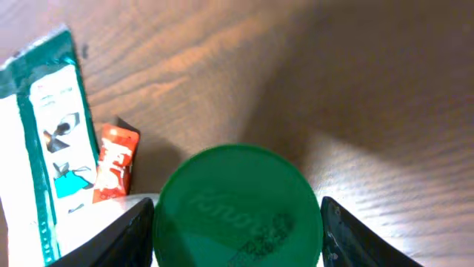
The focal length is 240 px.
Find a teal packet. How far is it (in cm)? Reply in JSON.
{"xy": [48, 144], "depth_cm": 25.4}
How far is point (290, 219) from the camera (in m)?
0.086
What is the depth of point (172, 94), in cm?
20.3
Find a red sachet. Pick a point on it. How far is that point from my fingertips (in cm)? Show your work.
Where the fingertips would meet: at (234, 220), depth ≈ 9.5 cm
Red sachet: at (121, 139), depth ≈ 22.2 cm
Forward = object depth - fingertip depth = 22.2 - 9.5 = 12.7 cm
Right of the fingertips ≈ -10.5 cm
Down from the fingertips ≈ -2.8 cm
Distance = sqrt(forward^2 + right^2 + down^2) = sqrt(12.7^2 + (-10.5)^2 + (-2.8)^2) = 16.7 cm
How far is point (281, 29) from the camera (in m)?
0.161
